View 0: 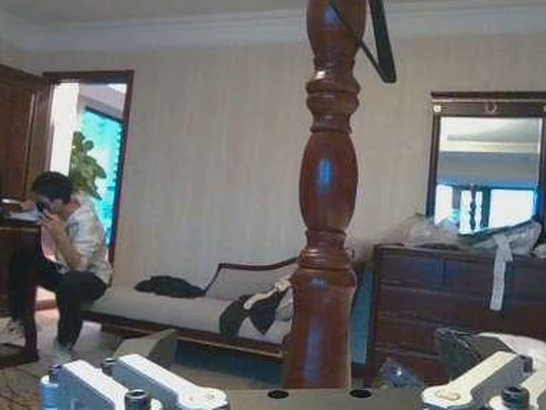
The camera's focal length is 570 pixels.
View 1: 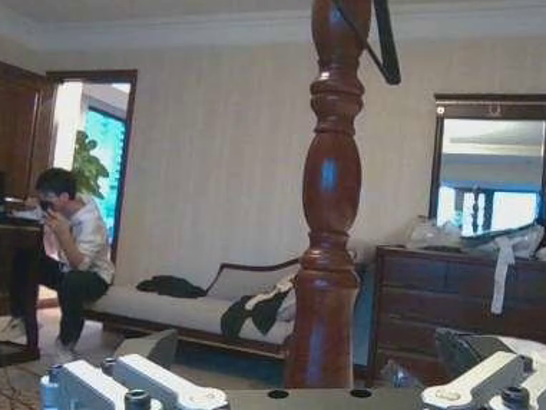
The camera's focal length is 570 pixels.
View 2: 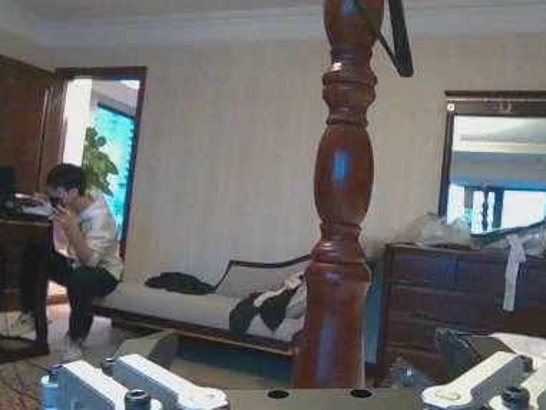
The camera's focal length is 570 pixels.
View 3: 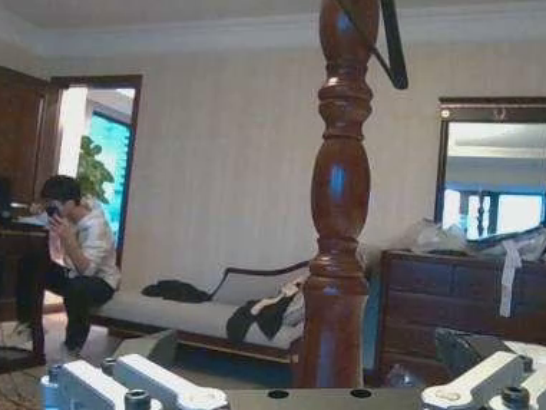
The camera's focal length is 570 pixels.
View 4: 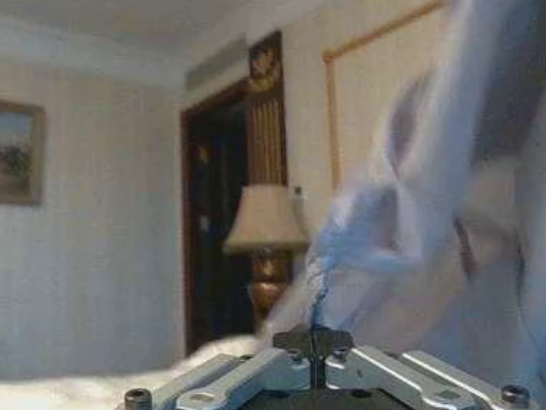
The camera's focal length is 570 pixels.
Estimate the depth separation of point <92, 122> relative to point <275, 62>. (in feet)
1.6 ft
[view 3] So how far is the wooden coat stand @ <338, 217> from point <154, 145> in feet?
12.8 ft
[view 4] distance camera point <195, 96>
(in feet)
12.8 ft
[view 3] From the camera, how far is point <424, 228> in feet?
10.6 ft
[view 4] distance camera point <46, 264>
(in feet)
11.1 ft
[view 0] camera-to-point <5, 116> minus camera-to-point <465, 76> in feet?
2.7 ft
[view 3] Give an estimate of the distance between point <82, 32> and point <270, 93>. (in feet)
6.2 ft
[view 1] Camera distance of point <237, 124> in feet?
13.8 ft
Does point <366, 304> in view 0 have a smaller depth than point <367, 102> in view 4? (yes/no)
no
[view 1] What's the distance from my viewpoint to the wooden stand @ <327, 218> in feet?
2.5 ft
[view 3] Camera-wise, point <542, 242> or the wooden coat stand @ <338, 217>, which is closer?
the wooden coat stand @ <338, 217>
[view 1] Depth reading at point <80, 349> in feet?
12.0 ft
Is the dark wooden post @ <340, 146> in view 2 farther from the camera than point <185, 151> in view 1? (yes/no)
no
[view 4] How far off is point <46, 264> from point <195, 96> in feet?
4.8 ft
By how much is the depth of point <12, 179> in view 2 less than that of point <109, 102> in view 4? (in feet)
2.3 ft
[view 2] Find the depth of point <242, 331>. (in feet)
10.5 ft
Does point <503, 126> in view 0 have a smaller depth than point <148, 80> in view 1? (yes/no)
yes
